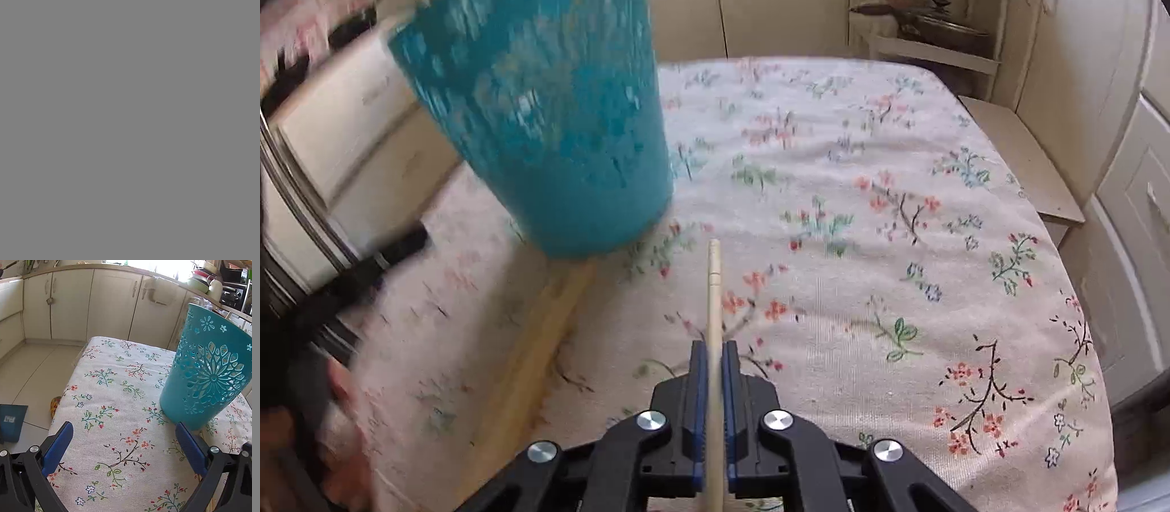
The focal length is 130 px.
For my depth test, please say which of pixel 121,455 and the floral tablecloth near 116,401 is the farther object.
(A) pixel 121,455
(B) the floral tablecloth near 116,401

(B) the floral tablecloth near 116,401

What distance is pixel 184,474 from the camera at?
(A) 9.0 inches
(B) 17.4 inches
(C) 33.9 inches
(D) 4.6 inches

(D) 4.6 inches

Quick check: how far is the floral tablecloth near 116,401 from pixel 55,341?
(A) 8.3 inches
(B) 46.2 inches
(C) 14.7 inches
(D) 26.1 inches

(B) 46.2 inches

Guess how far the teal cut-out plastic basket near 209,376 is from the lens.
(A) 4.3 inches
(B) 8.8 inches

(A) 4.3 inches

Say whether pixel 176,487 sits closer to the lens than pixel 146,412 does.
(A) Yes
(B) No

(A) Yes

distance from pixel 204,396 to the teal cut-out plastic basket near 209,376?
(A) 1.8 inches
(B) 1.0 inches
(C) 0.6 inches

(B) 1.0 inches

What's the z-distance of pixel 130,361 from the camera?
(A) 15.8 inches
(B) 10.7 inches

(B) 10.7 inches

